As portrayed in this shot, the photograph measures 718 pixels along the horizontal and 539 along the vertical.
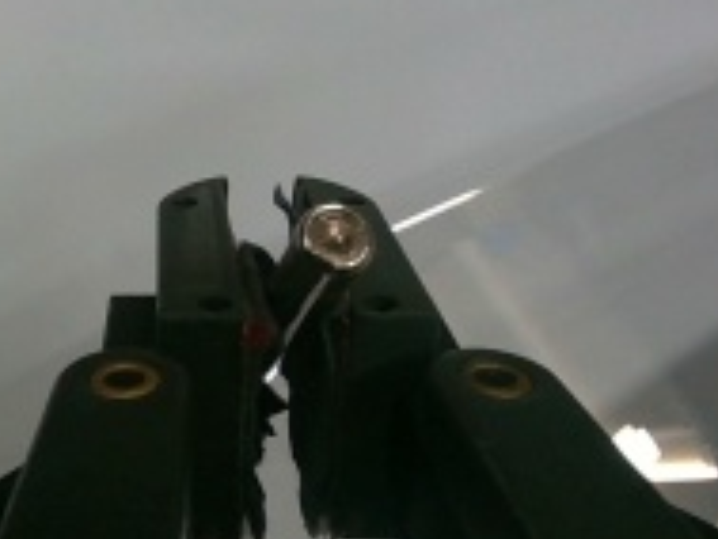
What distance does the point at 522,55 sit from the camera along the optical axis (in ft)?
0.783

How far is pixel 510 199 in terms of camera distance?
21.7cm

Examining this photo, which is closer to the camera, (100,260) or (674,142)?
(100,260)

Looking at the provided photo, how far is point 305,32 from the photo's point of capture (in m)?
0.221

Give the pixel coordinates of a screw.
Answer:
(336, 233)

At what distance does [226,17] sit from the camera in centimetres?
21.6

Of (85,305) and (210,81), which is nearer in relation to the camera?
(85,305)

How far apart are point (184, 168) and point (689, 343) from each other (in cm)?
12.6

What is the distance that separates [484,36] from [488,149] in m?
0.038

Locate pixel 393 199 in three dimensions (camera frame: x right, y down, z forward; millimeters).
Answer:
(8, -17, 206)

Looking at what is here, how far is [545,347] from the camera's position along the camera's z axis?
0.664ft

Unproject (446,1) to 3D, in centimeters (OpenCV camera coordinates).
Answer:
(2.4, -7.6, 24.0)

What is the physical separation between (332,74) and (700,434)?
12.0cm

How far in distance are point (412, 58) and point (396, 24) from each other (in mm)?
12

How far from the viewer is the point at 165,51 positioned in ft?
0.674

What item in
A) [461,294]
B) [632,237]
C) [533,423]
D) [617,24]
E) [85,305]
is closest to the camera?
[533,423]

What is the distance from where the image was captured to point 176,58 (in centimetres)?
20.6

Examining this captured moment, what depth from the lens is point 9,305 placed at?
0.548 ft
